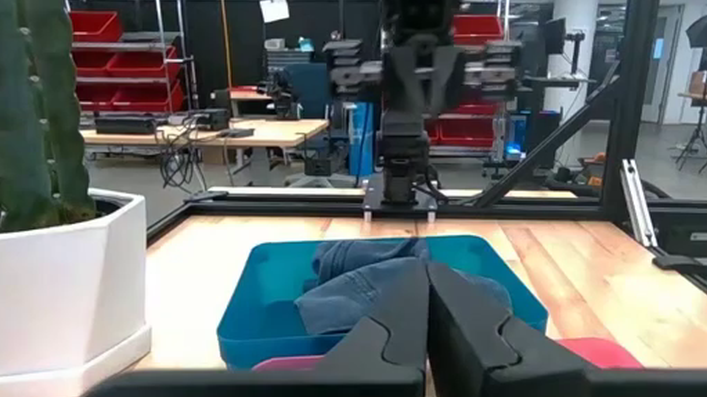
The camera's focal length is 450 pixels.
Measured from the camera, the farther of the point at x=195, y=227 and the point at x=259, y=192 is the point at x=259, y=192.
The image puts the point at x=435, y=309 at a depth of 84 mm.
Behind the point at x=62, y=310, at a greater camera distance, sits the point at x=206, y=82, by 3541 mm.
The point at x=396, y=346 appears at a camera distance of 64 mm.
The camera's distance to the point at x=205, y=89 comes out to 3901 mm.
